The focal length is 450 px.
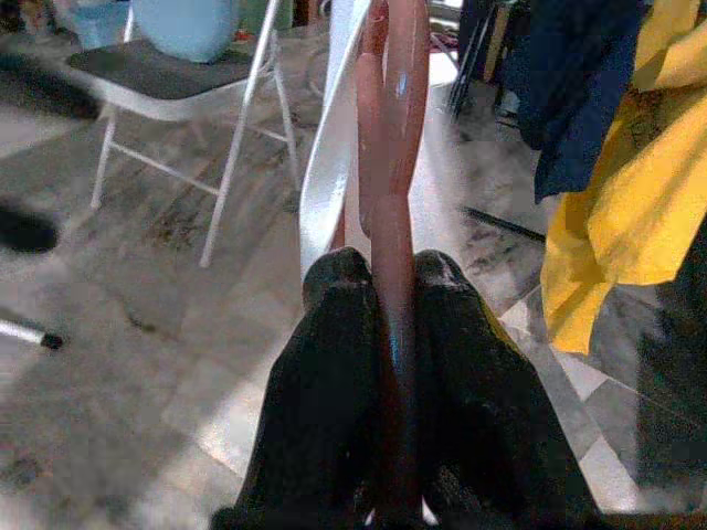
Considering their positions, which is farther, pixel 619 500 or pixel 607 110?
pixel 619 500

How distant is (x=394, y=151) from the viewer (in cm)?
8.7

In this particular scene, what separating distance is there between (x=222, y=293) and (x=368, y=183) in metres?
0.99

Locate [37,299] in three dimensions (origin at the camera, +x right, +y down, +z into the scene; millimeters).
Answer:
(-694, 83, 975)

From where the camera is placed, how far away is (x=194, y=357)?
90.6cm

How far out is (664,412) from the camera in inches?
35.56

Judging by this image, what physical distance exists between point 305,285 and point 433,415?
0.115 ft

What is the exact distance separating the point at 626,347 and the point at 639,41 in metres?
0.71

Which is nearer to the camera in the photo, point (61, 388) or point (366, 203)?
point (366, 203)

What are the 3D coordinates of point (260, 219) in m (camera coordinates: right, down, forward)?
(-0.261, -0.116, 1.230)

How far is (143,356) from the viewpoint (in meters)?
0.90

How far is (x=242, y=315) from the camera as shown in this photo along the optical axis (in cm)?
98.8

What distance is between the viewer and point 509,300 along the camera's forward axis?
3.577 ft

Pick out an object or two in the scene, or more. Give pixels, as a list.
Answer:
- red hanger (390,220)

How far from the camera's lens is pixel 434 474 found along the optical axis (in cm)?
6.4

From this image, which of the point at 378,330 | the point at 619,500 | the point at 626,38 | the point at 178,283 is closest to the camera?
the point at 378,330

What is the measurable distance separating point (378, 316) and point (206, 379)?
2.896ft

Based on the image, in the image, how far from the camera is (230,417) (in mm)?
825
